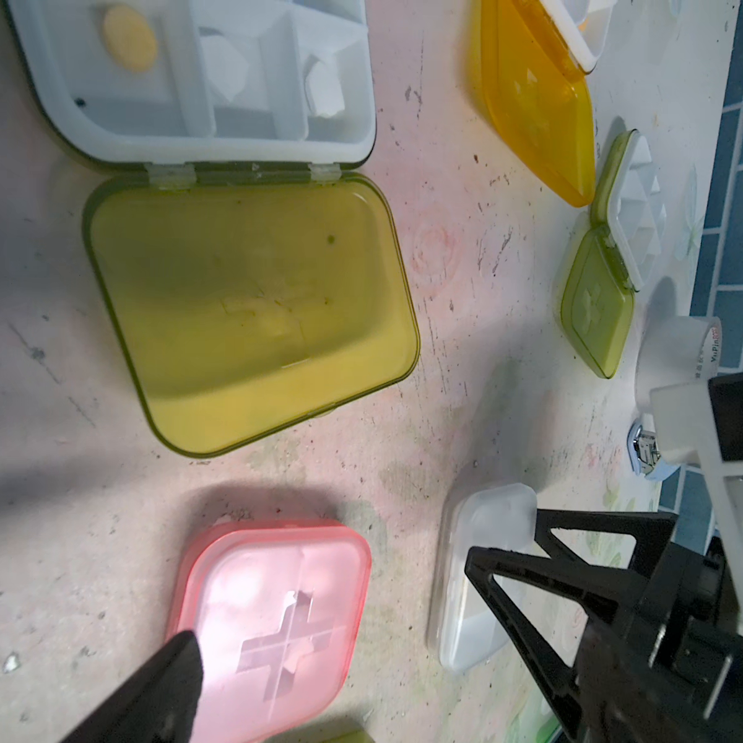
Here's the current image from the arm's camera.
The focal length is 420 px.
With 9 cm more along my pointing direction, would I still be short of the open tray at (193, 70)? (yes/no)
no

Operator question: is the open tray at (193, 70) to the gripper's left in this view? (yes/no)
yes

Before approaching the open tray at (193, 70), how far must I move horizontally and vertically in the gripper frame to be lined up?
left: 4.8 cm; up: 10.9 cm

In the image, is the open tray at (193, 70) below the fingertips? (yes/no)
no

